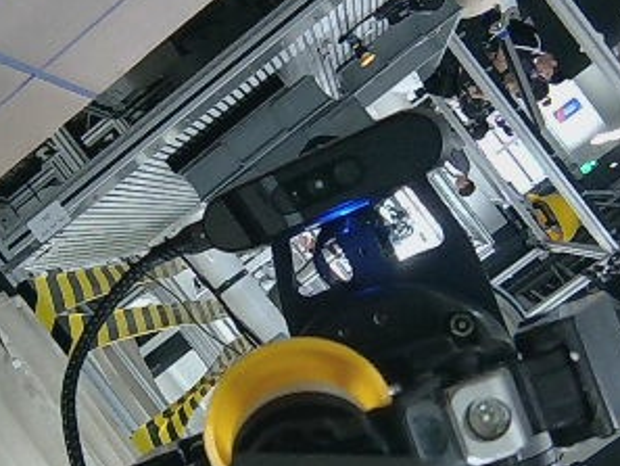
> Which has the larger depth value, point [255, 95] or point [497, 412]?
a: point [497, 412]
b: point [255, 95]
b
> Estimate the distance from the camera to point [527, 366].
a: 77.3 centimeters
b: 54.3 centimeters
c: 26.9 centimeters
d: 38.2 centimeters
c
> Quick one: point [378, 437] nearer the lens than point [32, 30]?
a: Yes
b: No
a
